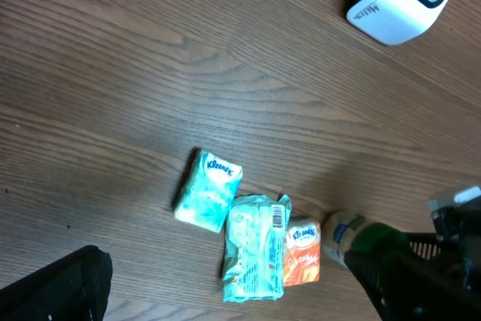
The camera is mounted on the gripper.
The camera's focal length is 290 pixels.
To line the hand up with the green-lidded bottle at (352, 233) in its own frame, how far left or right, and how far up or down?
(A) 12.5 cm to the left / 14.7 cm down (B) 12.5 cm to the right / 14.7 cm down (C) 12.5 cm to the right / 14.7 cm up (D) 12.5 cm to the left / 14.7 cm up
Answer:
(B) 12.5 cm to the right / 14.7 cm down
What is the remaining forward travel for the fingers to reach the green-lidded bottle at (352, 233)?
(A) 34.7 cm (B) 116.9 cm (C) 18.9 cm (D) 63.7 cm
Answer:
(C) 18.9 cm
